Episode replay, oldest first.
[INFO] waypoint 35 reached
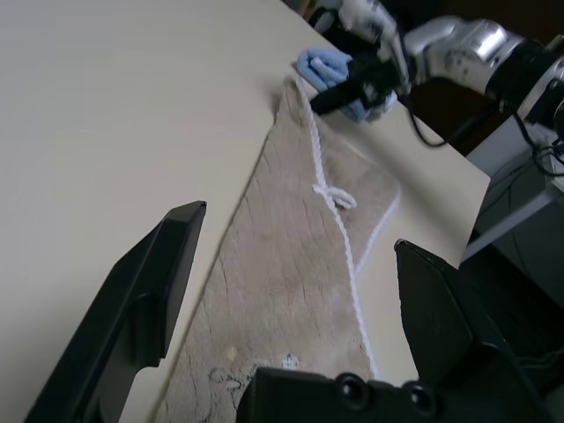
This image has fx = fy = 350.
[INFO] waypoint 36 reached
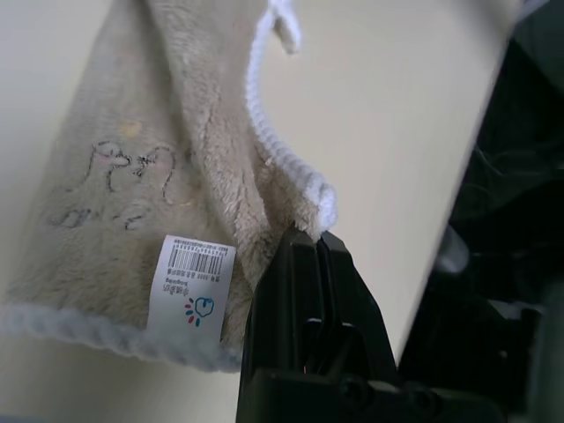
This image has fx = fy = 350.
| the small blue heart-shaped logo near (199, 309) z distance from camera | 5.5 inches. |
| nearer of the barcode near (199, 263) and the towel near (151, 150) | The barcode. |
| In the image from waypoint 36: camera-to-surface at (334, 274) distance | 4.3 inches. |
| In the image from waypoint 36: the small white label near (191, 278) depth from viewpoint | 5.5 inches. |
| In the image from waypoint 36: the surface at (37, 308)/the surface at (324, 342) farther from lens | The surface at (37, 308). |
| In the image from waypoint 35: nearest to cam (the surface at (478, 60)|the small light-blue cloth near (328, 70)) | The surface at (478, 60). |
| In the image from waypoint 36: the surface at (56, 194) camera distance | 6.7 inches. |
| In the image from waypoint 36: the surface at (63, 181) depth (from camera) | 6.8 inches. |
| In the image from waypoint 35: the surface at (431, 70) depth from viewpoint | 15.0 inches. |
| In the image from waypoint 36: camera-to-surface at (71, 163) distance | 6.9 inches. |
